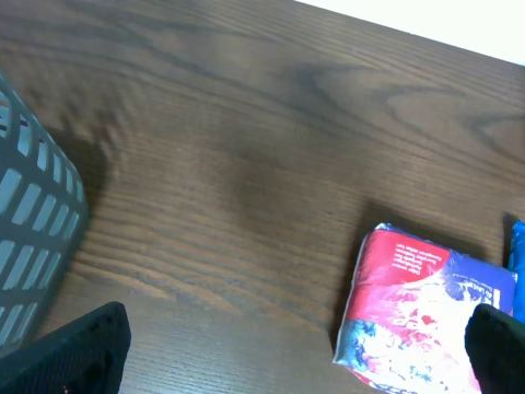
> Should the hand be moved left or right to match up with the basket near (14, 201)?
Looks like left.
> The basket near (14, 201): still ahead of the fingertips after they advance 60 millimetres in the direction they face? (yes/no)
Yes.
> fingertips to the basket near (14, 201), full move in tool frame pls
Move the gripper 179 millimetres left, 29 millimetres down and 129 millimetres forward.
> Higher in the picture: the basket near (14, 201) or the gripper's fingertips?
The basket near (14, 201) is higher in the picture.
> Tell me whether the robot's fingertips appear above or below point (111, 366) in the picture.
In the picture, the robot's fingertips are above point (111, 366).
